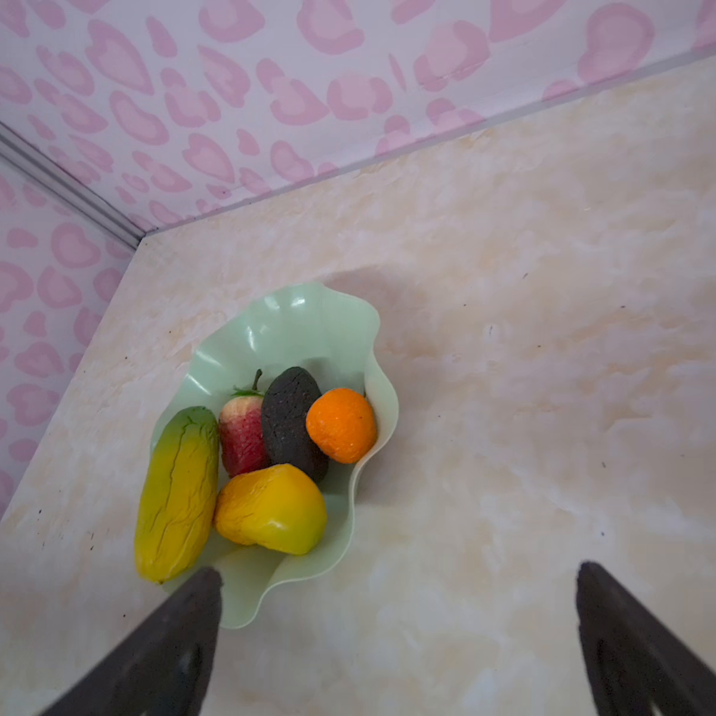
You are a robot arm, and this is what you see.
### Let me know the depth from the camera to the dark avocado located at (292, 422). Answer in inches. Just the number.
11.5

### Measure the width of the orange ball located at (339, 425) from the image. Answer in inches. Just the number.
1.9

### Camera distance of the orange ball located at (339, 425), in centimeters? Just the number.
26.5

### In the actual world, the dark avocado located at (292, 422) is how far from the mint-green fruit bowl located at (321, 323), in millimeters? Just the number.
80

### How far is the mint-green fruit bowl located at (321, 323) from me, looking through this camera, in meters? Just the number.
0.329

